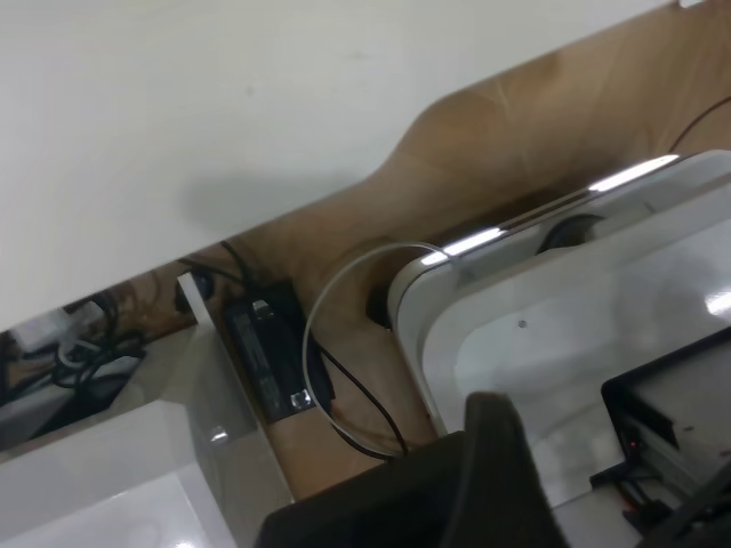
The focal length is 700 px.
Question: Work out how far the black power brick near (270,355) is from the camera's viewpoint. I need it in cm.
Answer: 116.7 cm

Question: Can you tell me which is farther away, the point at (588,410) or the point at (696,86)?
Answer: The point at (696,86)

Question: the depth at the point at (218,109) in cm?
Answer: 36.5 cm

Question: What is the depth value of the point at (343,343) in cm?
Answer: 122.4 cm

Question: Depth of the point at (368,324) from the viewer in cm?
Answer: 122.6 cm

Question: Depth reading at the point at (544,134) in cm?
Answer: 121.4 cm

